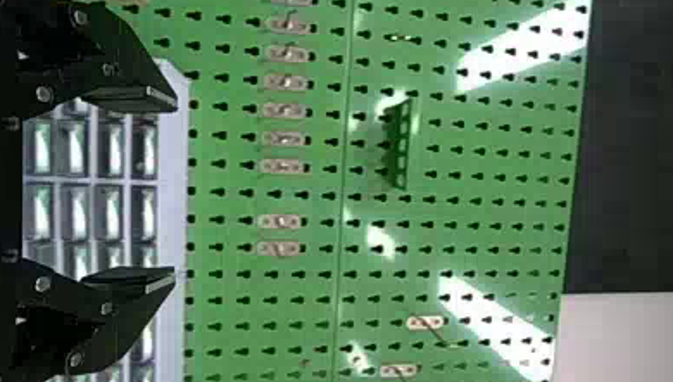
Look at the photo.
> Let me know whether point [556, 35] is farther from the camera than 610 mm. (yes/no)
Yes.
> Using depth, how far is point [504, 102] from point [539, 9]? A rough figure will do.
217 mm.
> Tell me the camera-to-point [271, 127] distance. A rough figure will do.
742 mm.
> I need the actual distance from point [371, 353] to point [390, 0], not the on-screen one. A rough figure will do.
751 mm.
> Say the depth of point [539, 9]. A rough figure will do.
816 mm.
